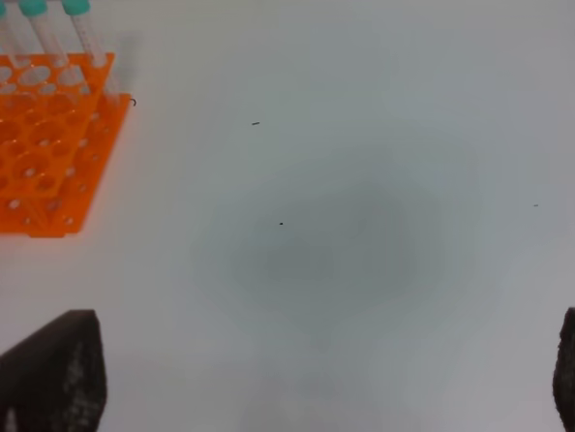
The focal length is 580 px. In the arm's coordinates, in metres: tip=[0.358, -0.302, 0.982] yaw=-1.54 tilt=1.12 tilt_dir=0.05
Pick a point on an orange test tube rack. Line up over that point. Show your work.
Orange test tube rack: pixel (59, 129)
Going straight down, the gripper lands: below the image
Error right in the image ≈ -0.218 m
Error up in the image ≈ 0.314 m
Image right, in the arm's axes = (cos(yaw), sin(yaw)) = (cos(-1.54), sin(-1.54)) = (0.031, -1.000)
Image up, in the arm's axes = (-sin(yaw), cos(yaw)) = (1.000, 0.031)
Move = error right * image right + error up * image up = -0.218 * (0.031, -1.000) + 0.314 * (1.000, 0.031) = (0.307, 0.228) m
Target = tip + move = (0.358, -0.302) + (0.307, 0.228) = (0.665, -0.074) m
Distance to move = sqrt(0.307^2 + 0.228^2) = 0.382 m
Lined up before moving (within 0.02 m)? 0.382 >= 0.02, so no
